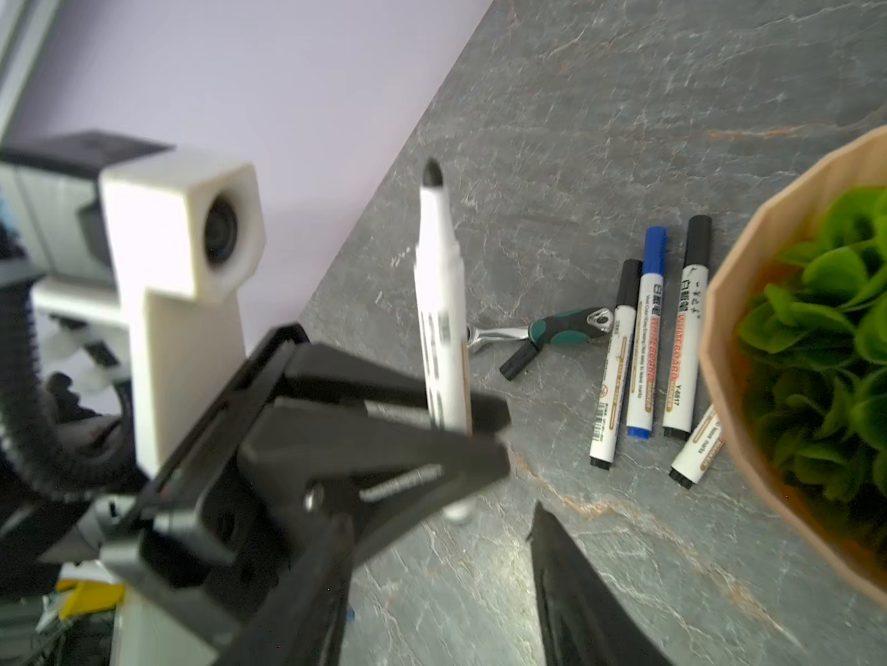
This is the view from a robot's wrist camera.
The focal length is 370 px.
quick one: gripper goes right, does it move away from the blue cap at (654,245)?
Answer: No.
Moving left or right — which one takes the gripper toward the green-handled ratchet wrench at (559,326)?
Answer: Right.
